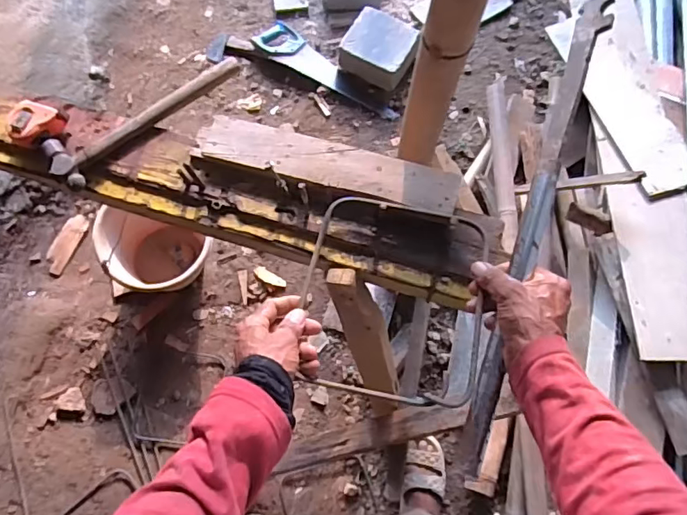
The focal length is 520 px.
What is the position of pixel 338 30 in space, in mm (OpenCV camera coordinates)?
(-17, -819, 1859)

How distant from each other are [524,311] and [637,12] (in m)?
1.71

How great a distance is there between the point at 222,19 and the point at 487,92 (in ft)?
3.28

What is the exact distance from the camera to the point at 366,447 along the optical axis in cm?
105.5

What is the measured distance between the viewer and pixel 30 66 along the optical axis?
5.648 feet

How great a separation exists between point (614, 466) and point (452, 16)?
450 millimetres

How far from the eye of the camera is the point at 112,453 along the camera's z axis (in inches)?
53.56

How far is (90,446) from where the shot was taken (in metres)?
1.37

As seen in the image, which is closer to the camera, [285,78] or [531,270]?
[531,270]

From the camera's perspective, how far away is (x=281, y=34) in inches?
72.76

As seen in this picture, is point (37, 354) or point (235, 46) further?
point (235, 46)

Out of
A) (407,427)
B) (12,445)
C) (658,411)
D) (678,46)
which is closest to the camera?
(407,427)

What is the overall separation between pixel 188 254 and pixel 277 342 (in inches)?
43.55

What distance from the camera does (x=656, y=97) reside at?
1.52 m

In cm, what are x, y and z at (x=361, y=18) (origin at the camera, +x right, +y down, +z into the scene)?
(6.0, -80.6, 173.5)

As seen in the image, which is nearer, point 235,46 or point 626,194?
point 626,194

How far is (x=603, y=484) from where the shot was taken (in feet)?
1.27

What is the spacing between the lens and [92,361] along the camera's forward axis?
1.43 metres

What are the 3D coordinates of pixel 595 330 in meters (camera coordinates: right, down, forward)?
(0.636, 0.184, 1.310)

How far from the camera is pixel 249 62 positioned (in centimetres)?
180.2

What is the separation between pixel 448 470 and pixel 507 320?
3.158ft

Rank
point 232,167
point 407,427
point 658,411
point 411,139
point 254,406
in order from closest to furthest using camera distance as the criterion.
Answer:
point 254,406 → point 232,167 → point 411,139 → point 407,427 → point 658,411

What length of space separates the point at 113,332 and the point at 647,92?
169.1cm
